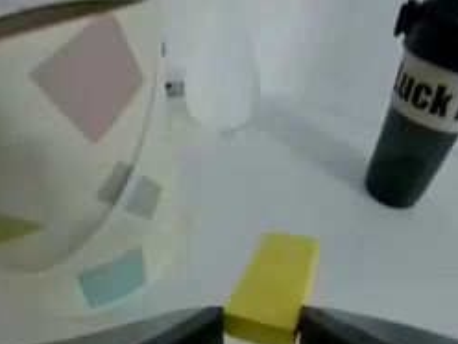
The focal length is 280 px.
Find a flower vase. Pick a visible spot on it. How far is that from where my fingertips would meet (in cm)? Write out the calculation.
Where the fingertips would meet: pixel (243, 302), depth ~ 10.7 cm
Flower vase: pixel (220, 78), depth ~ 34.1 cm
Ahead = object depth - fingertip depth = 34.1 - 10.7 = 23.4 cm
Right of the fingertips ~ -4.4 cm
Down from the fingertips ~ -17.1 cm
Straight-line distance = sqrt(ahead**2 + right**2 + down**2) = sqrt(23.4**2 + (-4.4)**2 + (-17.1)**2) = 29.3 cm
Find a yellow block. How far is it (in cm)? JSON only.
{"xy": [263, 311], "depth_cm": 10.7}
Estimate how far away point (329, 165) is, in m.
0.344
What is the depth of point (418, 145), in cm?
24.1
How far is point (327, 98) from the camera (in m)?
0.453
